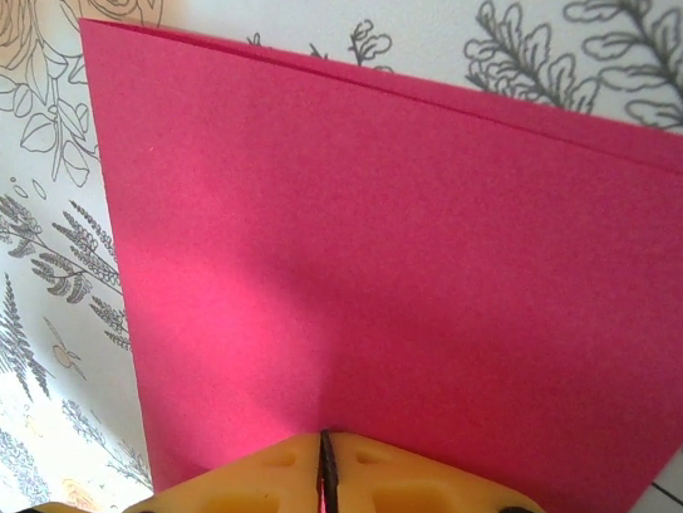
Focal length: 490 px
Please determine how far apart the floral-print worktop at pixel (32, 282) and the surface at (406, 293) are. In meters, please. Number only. 0.121
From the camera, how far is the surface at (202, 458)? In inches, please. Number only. 4.6
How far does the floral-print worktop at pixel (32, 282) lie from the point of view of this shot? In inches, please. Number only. 5.5
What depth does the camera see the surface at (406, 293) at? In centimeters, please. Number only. 6.9
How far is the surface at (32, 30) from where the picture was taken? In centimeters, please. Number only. 9.4
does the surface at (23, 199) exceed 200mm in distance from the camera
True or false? false
